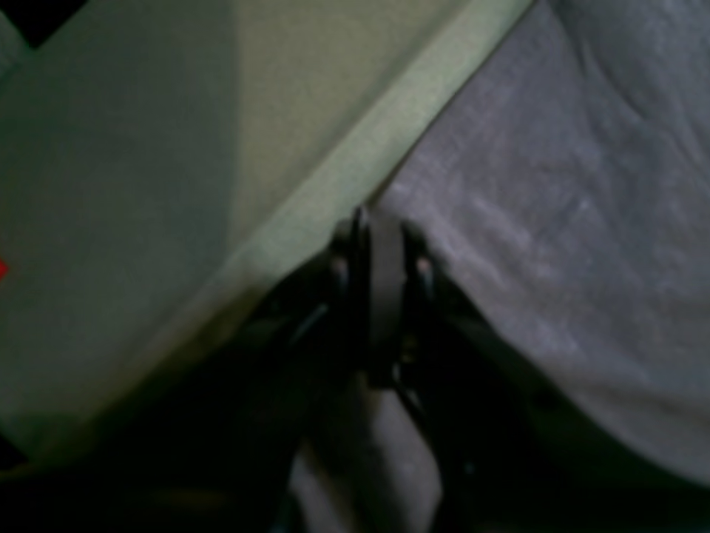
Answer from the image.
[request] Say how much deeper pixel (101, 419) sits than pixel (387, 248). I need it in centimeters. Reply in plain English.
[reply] 5.6 cm farther.
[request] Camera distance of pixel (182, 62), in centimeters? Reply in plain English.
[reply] Its depth is about 16.2 cm.
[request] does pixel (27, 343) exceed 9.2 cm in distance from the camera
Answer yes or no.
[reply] yes
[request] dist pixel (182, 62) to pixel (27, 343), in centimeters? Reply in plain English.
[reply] Looks like 12.3 cm.
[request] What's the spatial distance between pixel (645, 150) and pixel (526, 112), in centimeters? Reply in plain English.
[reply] Around 5.9 cm, point to point.
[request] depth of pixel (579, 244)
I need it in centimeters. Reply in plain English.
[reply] Pixel (579, 244) sits about 17.2 cm away.
